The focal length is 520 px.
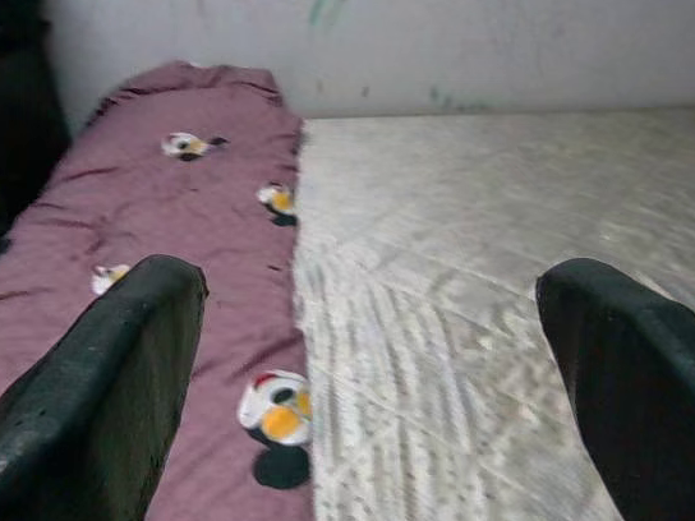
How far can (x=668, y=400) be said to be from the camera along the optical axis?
0.069 meters

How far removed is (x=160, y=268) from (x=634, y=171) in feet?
3.860

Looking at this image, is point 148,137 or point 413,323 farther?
point 148,137

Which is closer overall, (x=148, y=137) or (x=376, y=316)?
(x=376, y=316)

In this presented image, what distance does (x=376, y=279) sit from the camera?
0.756 meters

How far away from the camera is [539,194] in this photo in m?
0.982

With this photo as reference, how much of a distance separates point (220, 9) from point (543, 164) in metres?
0.822

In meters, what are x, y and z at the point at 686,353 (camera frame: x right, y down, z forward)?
(0.044, 0.012, 0.069)

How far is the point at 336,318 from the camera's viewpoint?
2.239 ft

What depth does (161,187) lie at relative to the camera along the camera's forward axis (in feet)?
3.093

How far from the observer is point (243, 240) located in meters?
0.808

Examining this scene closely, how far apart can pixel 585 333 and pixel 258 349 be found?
534 millimetres

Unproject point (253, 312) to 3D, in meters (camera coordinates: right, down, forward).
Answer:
(-0.118, 0.065, 0.654)

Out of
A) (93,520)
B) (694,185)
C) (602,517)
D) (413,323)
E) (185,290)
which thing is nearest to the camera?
(93,520)

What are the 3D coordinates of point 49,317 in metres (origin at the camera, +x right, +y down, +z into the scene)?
(-0.385, 0.073, 0.665)

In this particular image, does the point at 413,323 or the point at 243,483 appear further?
the point at 413,323

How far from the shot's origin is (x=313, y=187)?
3.304ft

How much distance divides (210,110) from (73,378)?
3.911 feet

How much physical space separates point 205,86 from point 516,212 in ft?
2.550

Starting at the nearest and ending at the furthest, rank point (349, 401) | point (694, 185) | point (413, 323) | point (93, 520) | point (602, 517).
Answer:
point (93, 520), point (602, 517), point (349, 401), point (413, 323), point (694, 185)

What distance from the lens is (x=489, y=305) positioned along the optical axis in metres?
0.706

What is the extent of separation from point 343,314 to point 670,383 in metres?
0.625

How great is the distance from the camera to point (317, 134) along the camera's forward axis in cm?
124.2
